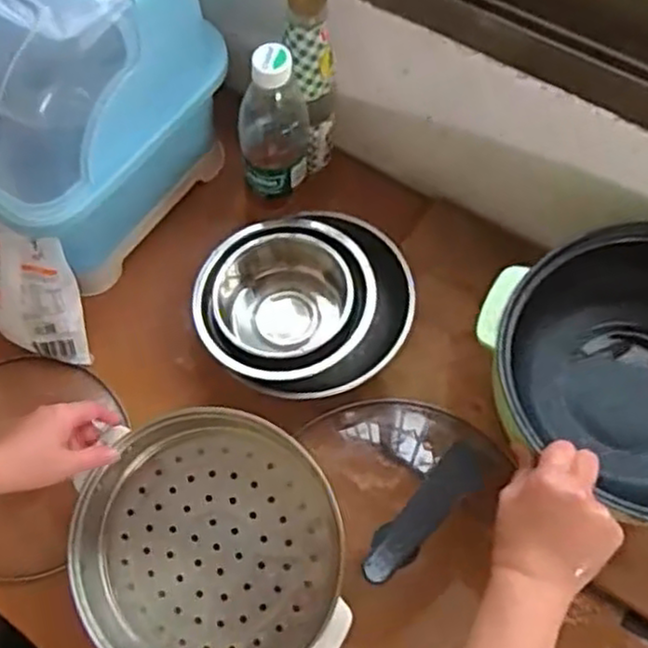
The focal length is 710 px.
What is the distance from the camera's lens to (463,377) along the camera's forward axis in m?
0.707

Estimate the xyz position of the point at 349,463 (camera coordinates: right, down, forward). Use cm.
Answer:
(2.1, 13.5, 69.3)

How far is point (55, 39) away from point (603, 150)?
1.461 feet

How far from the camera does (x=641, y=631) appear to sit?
654mm

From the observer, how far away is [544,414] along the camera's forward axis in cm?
65.1

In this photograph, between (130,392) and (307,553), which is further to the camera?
(130,392)

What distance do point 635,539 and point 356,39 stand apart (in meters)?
0.518

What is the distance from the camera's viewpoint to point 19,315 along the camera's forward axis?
26.16 inches

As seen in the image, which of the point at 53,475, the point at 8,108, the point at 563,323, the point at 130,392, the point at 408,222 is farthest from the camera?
the point at 130,392

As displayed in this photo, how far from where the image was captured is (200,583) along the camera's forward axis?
2.100ft

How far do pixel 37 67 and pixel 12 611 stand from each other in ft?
1.578

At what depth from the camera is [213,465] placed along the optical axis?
67.0cm

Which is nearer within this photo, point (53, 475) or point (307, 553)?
point (53, 475)

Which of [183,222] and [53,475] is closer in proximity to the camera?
[53,475]

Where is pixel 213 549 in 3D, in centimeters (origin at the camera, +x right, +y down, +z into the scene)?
(-10.5, 21.1, 64.9)

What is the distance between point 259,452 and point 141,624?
0.627 ft

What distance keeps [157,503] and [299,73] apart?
41.9 cm

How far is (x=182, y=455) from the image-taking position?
673mm

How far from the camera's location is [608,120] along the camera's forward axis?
605 mm

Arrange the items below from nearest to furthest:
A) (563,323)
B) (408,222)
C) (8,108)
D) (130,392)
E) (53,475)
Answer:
(53,475)
(8,108)
(563,323)
(408,222)
(130,392)

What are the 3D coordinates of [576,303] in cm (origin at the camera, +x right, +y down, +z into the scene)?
(21.6, -1.6, 67.7)

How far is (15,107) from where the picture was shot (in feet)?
1.998

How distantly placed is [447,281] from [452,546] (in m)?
0.264
